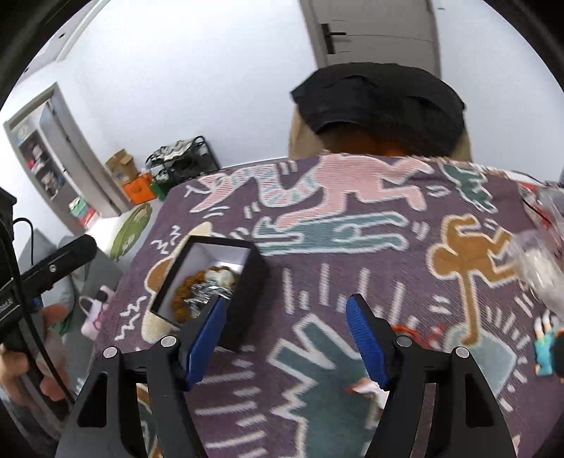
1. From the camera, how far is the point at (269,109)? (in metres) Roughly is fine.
1.40
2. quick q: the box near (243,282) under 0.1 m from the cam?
Nope
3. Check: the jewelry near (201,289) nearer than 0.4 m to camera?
Yep
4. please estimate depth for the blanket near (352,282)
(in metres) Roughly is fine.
0.24
